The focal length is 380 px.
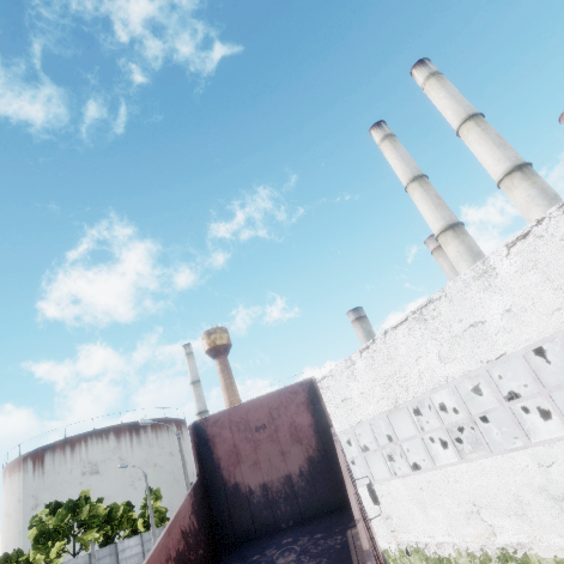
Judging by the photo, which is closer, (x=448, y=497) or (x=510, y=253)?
(x=510, y=253)

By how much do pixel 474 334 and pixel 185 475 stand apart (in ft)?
67.5

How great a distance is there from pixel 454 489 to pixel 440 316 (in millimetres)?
6102

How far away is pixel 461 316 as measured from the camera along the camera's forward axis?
13.5 meters

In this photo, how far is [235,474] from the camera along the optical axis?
841cm

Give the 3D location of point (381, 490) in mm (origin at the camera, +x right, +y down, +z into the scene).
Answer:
(4247, 9090, 17556)

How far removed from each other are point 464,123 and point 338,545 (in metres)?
35.0

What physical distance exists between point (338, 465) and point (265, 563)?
2.23 meters

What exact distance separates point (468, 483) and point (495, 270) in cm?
737

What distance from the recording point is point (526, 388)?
3016 cm

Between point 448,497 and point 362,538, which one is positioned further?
point 448,497

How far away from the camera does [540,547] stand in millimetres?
12065

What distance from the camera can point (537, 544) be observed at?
12137mm

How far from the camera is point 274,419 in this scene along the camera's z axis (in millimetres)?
8784

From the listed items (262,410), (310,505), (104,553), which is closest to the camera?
(310,505)

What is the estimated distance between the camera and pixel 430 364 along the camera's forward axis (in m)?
14.7

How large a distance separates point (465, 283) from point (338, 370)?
27.1 ft

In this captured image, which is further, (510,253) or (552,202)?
(552,202)

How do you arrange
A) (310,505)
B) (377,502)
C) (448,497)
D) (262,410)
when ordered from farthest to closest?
(448,497)
(377,502)
(262,410)
(310,505)

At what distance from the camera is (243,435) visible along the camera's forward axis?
8.75 m

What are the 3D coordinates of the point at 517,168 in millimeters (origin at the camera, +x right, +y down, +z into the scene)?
(17720, -8682, 30124)

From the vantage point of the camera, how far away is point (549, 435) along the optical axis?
17.9 m

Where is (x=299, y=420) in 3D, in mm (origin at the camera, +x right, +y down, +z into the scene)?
(352, 3062, 8675)
